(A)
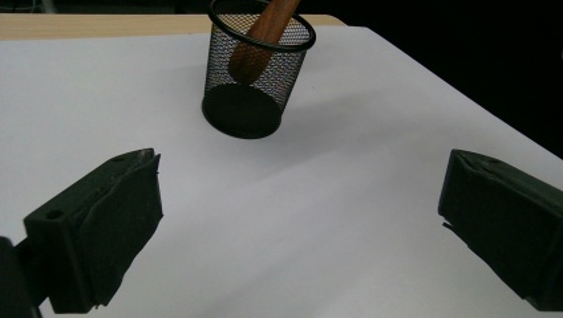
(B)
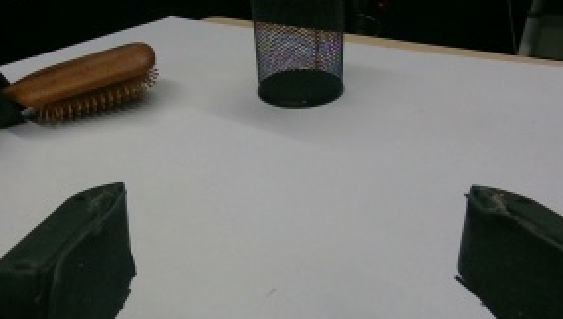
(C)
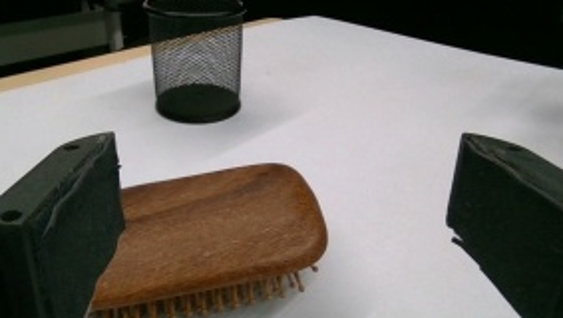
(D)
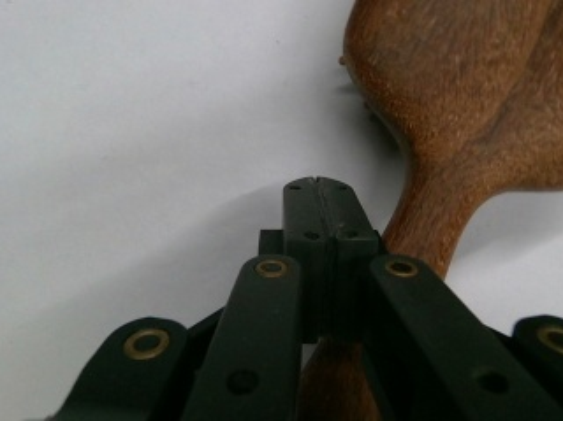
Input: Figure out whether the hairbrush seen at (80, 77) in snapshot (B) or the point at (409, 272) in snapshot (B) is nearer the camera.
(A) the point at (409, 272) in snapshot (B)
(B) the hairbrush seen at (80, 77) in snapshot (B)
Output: A
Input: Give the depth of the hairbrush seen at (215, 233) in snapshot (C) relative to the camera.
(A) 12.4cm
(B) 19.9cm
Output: B
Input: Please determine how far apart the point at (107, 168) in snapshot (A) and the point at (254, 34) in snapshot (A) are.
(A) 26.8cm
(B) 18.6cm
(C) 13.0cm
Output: B
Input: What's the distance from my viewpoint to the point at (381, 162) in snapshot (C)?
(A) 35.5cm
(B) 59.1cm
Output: A
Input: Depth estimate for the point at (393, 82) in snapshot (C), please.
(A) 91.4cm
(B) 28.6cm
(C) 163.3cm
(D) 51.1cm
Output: D
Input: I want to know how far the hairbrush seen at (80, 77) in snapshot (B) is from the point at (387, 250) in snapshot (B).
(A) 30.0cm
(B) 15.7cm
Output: A
